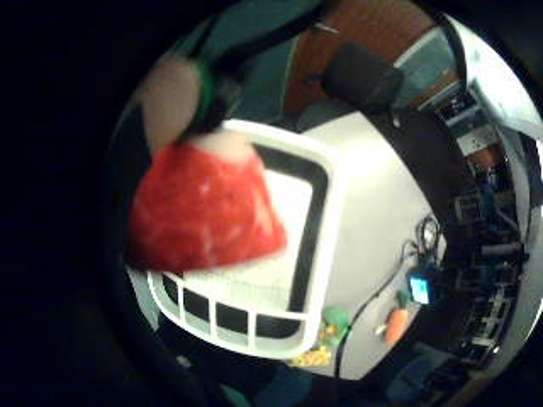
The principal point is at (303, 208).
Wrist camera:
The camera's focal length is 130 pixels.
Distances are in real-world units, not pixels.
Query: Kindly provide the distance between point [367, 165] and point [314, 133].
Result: 0.195 m
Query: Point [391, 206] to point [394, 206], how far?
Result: 0.016 m
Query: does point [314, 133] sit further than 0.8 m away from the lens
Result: No
